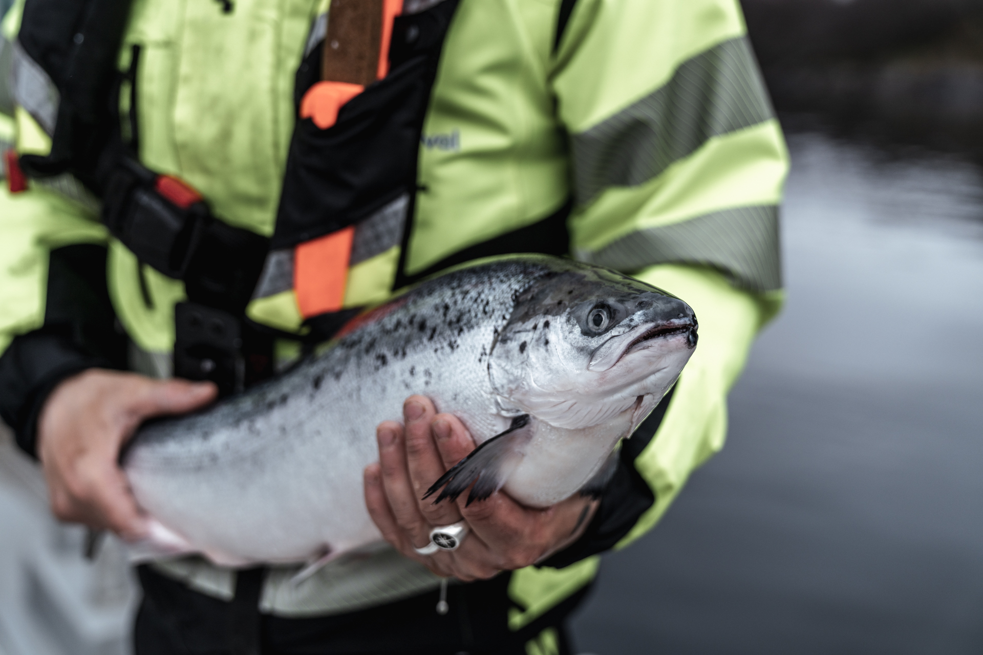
> More than 30 centimetres between the camera and the black buckle located at (152, 221)?
yes
> The point at (573, 429) or the point at (462, 209), farther from camera?
the point at (462, 209)
> Depth estimate for the point at (262, 204), please.
59.8 centimetres
> Find the distance between the point at (662, 262) and the camera.
53.0 centimetres
> Give an estimate of the distance between the point at (662, 262) and the black buckle located at (152, 221).
34.8 centimetres
